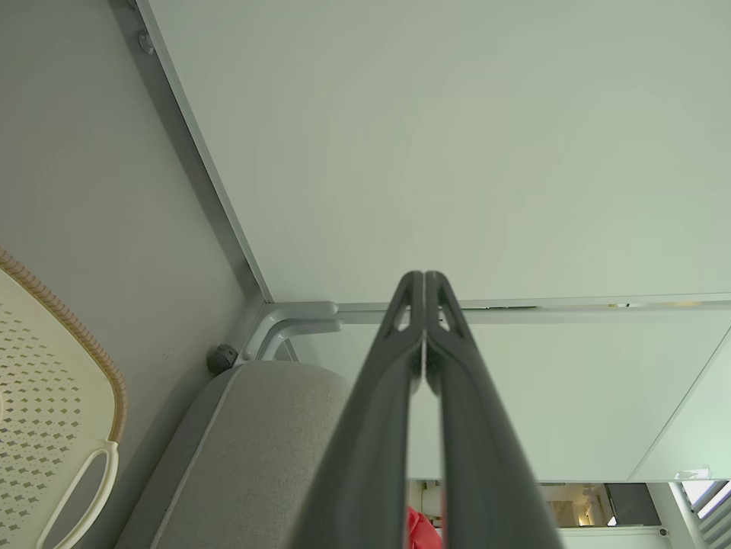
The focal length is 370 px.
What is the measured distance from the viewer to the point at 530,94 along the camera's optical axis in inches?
22.34

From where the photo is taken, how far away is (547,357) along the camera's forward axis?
96.4 centimetres

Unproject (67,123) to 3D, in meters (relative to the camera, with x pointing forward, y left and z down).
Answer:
(0.541, 0.411, -0.209)

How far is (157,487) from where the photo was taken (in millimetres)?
610

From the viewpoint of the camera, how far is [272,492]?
0.561 m

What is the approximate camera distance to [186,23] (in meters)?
0.582

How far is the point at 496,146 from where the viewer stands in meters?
0.634

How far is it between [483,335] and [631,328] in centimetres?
36.7

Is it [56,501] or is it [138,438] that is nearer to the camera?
[56,501]

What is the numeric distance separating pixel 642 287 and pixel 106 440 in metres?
0.989

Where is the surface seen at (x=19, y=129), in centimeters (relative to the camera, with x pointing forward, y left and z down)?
(48.1, 42.5, -17.9)

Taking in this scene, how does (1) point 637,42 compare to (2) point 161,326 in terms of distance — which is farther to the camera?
(2) point 161,326

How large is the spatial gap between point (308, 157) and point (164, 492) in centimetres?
59.0

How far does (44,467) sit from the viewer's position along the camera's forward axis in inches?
16.52

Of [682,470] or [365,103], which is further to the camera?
[682,470]

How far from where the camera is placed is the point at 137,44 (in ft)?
2.130

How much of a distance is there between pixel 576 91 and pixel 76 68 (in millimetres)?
751
